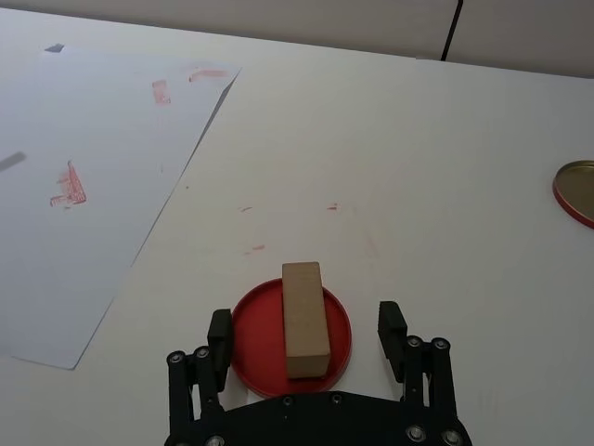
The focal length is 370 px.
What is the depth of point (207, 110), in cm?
32.0
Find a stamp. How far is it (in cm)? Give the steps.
Pixel: (306, 311)
Endpoints: (302, 262), (309, 377)
Span in pixels = √((309 - 302)² + (377 - 262)²) = 115 px
Actual span ≈ 5.2 cm
Depth = focal length · actual span / span in pixels = 370 · 5.2 / 115 = 16.7 cm
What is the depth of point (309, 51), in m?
0.37
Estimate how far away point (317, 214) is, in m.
0.25
